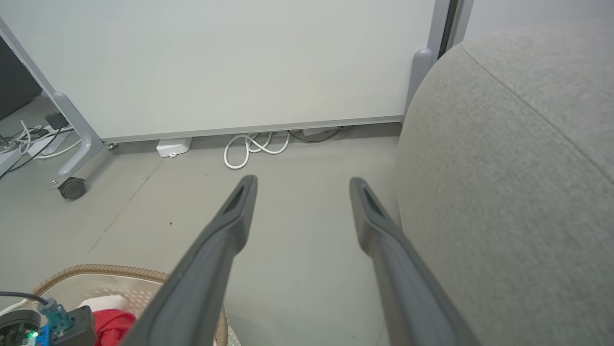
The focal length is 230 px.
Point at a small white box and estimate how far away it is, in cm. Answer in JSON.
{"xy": [174, 146], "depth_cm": 74.6}
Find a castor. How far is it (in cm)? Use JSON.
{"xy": [72, 188], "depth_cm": 64.7}
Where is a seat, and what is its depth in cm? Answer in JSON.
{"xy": [504, 192], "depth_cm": 14.0}
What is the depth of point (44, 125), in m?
1.138
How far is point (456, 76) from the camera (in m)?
0.228
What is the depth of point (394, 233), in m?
0.076
